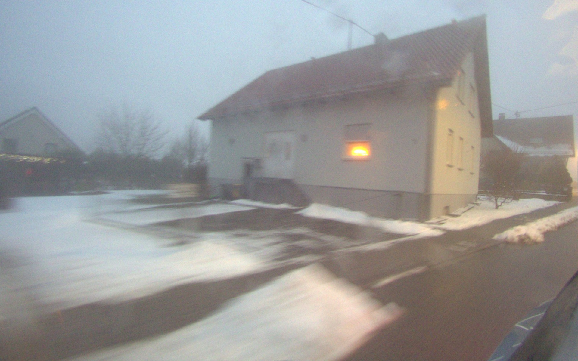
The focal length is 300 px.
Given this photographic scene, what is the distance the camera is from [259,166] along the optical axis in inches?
607

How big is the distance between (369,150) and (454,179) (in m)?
3.85

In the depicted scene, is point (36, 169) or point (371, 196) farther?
point (36, 169)

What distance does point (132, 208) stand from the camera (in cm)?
600

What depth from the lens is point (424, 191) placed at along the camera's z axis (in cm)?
983

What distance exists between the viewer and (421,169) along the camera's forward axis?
10465 mm

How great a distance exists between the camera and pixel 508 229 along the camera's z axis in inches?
318

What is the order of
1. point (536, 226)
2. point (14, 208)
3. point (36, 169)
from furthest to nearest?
point (36, 169) > point (14, 208) > point (536, 226)

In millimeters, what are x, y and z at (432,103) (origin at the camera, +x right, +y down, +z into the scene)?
(5038, -2408, 10193)

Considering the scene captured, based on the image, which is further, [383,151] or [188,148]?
[188,148]

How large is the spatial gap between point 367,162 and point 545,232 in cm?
572

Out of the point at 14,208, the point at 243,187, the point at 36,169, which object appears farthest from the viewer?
the point at 36,169

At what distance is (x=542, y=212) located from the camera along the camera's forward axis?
528 inches

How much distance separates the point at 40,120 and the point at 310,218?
117 ft

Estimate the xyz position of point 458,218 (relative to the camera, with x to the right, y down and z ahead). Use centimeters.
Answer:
(607, 140, 1048)

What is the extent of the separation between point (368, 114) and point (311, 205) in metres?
4.19

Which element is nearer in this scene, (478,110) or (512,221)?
(512,221)

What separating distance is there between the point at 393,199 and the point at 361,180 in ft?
5.23

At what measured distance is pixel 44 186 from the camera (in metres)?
25.4

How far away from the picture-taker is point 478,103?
1621 centimetres

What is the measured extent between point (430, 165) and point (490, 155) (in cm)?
1709

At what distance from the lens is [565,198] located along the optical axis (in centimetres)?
2040

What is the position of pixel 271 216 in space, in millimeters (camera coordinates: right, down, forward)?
(-471, 1260, 9960)
